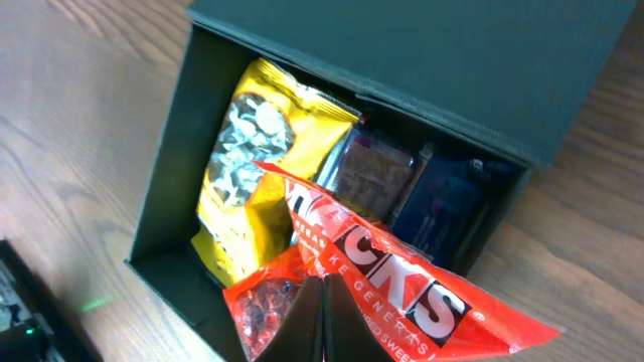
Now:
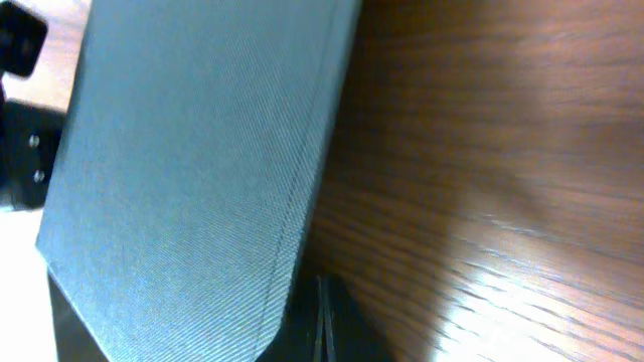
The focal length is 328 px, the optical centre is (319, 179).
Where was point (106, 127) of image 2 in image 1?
out of view
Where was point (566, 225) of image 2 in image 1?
out of view
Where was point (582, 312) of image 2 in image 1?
out of view
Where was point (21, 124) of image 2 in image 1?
moved
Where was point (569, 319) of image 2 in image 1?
out of view
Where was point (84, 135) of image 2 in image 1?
out of view
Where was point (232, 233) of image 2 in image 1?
out of view
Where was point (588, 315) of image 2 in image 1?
out of view
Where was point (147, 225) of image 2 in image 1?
out of view
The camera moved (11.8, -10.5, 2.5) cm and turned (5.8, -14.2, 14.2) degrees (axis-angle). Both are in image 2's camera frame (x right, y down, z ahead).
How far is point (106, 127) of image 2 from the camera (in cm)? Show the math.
Match in image 1: out of view, so can't triangulate
Estimated depth ≈ 16.1 cm
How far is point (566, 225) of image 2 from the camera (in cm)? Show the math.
Match in image 1: out of view, so can't triangulate
Estimated depth ≈ 9.1 cm
